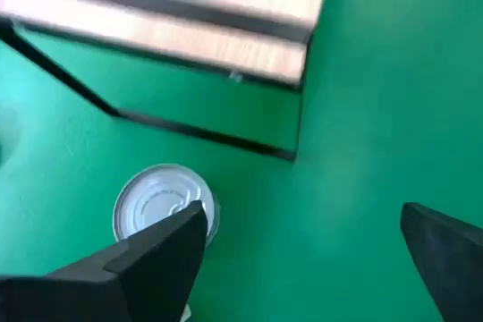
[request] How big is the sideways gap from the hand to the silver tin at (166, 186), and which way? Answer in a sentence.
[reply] The left-right offset of the silver tin with respect to the end effector is 10.9 centimetres left.
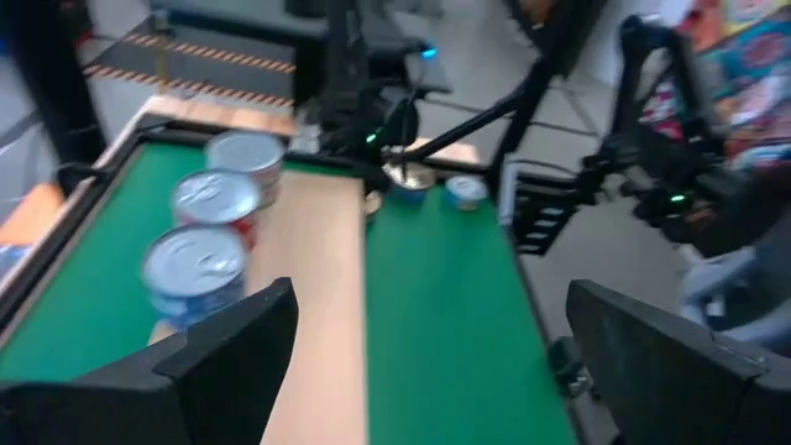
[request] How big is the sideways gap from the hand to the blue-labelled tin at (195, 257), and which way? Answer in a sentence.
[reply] The left-right offset of the blue-labelled tin at (195, 257) with respect to the end effector is 19.3 centimetres left.
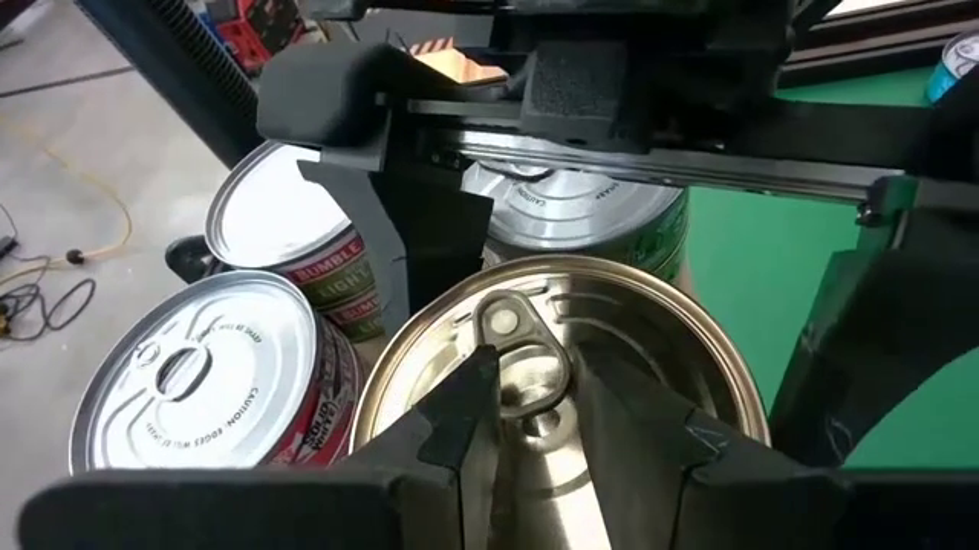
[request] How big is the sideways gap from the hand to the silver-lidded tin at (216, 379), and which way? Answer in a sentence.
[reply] The left-right offset of the silver-lidded tin at (216, 379) with respect to the end effector is 9.0 centimetres left.
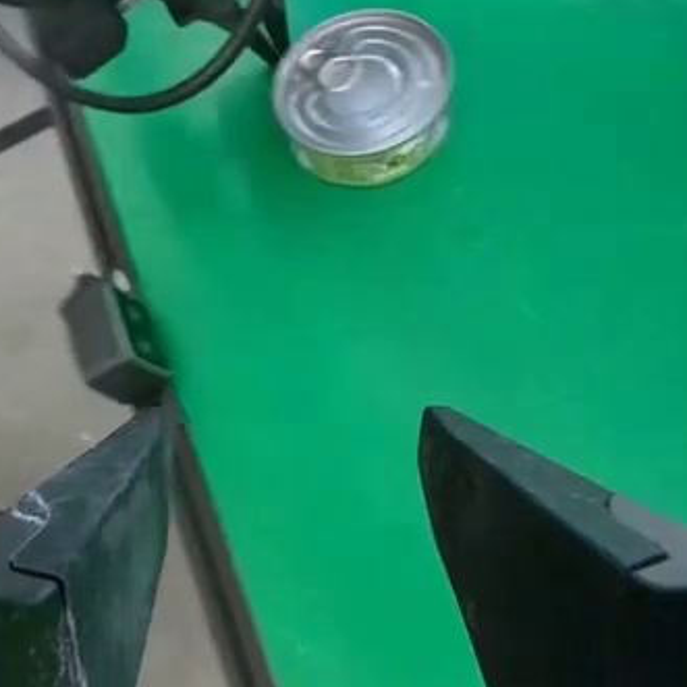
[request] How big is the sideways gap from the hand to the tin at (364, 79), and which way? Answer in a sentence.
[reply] The left-right offset of the tin with respect to the end effector is 4.5 centimetres right.
